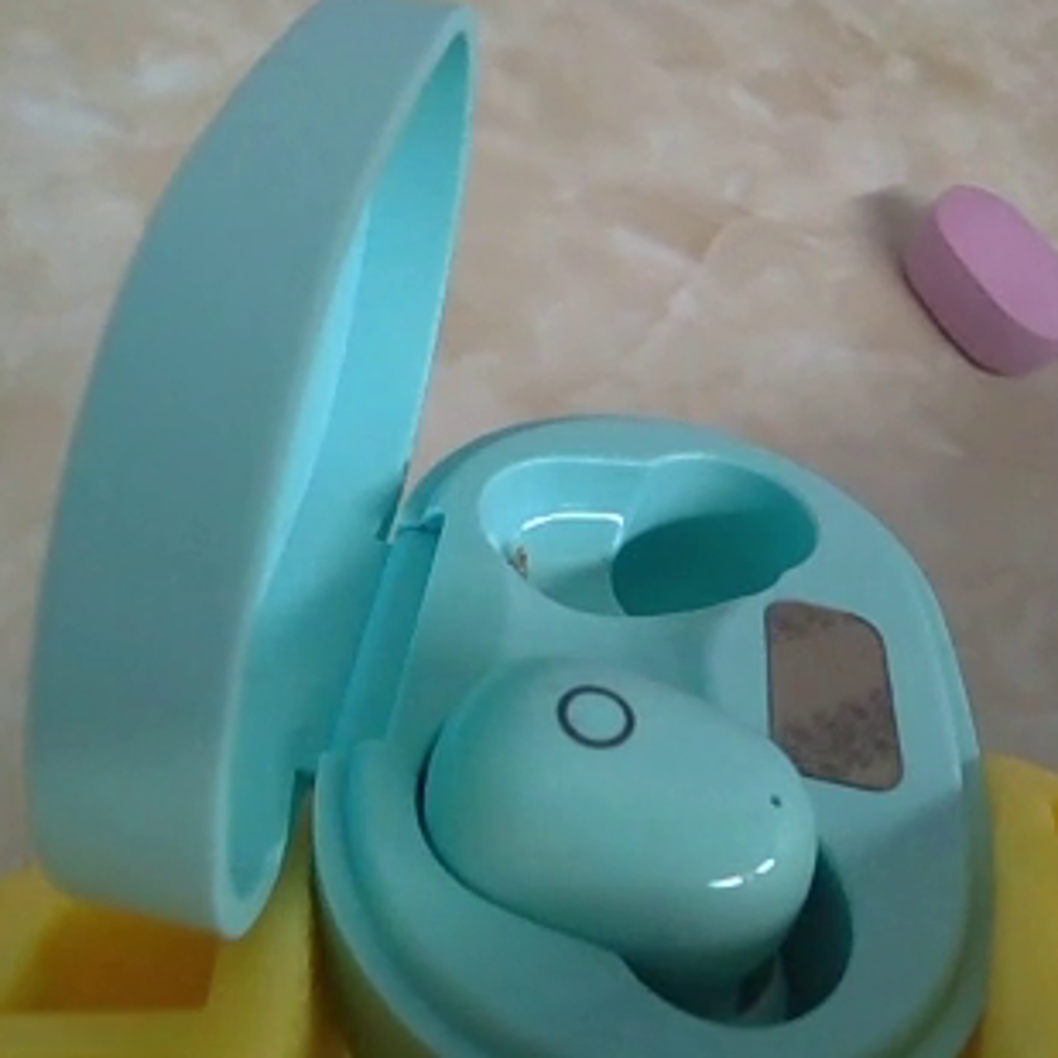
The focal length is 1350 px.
### What's the spatial distance between the empty well at 665,539 and the charging case at 258,446 in metres?
Approx. 0.056 m

### Work out whether the object at 998,282 or the charging case at 258,446 is the more distant one.
The object at 998,282

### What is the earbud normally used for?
Listening to audio

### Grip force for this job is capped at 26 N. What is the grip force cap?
The grip force cap is 26 N.

### The object at 998,282 less wide than 0.03 m? Answer yes or no.
No

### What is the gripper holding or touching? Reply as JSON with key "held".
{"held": "teal earbud case"}

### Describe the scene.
An open teal earbud case sits between yellow gripper fingers, with one earbud in its slot and the other slot empty. A small pink rounded object lies on a beige marbled surface behind it.

